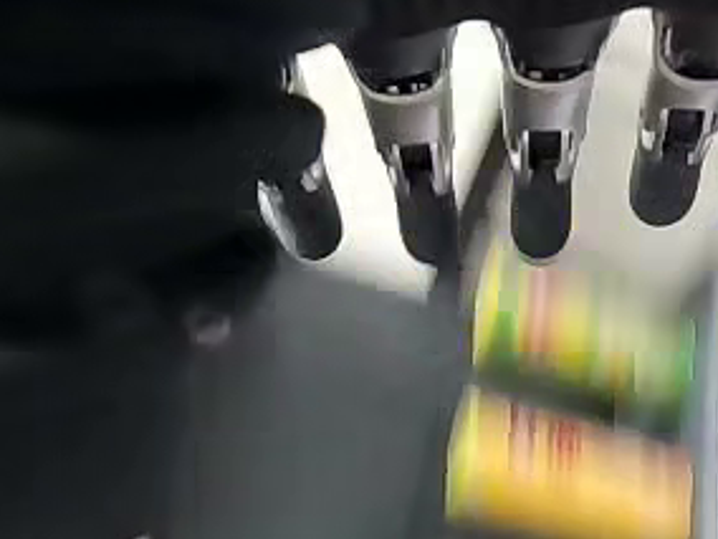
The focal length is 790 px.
> What's the as-the-crow-flies distance from the surface at (26, 44) to the surface at (681, 3)?
6.5cm.
> I want to know how far the surface at (559, 34) is from the camera.
10.6cm.
> Let me check the distance from the surface at (693, 6) to the surface at (559, 34).
2.3cm.
